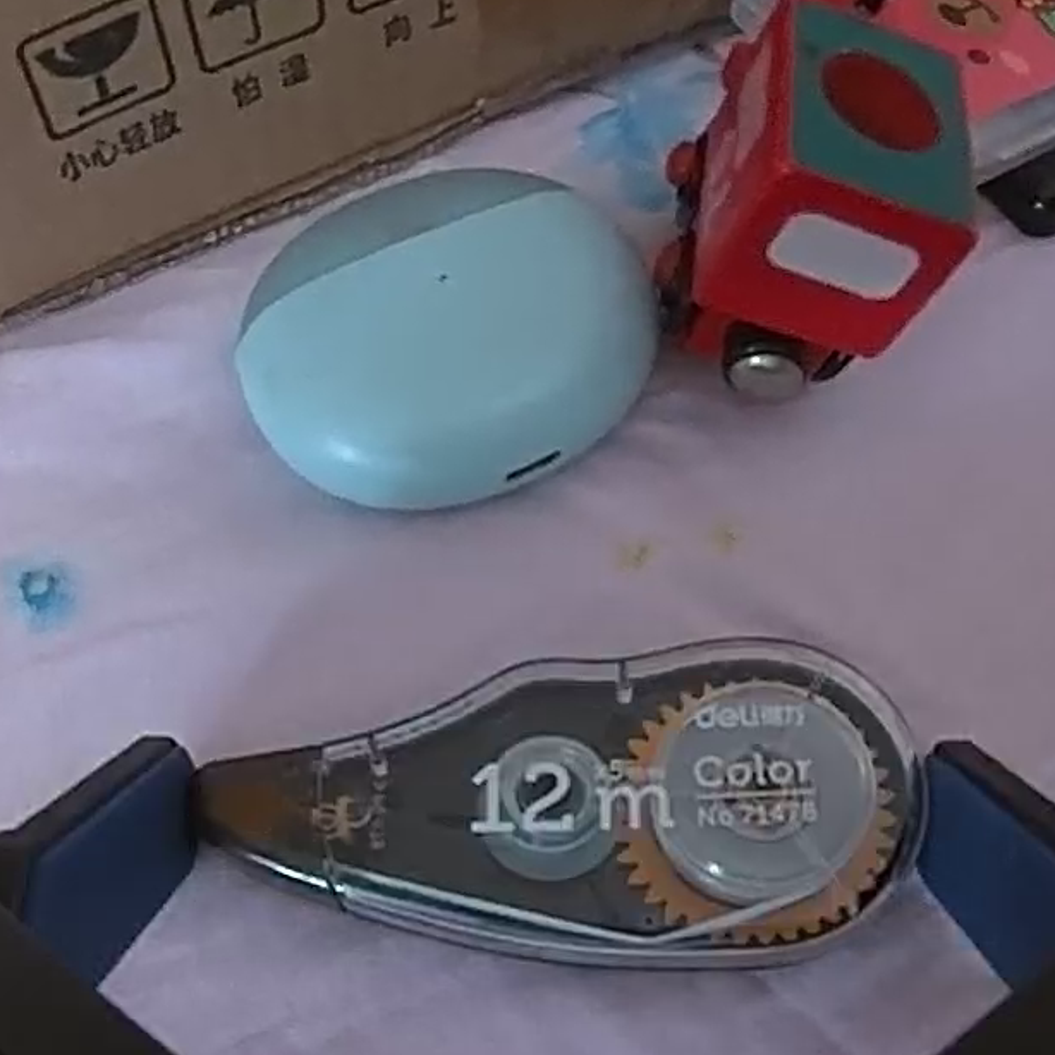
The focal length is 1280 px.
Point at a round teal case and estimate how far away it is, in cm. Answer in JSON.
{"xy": [445, 335], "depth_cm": 16.7}
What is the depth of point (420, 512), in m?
0.176
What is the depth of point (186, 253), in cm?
19.8
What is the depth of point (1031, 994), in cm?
7.2
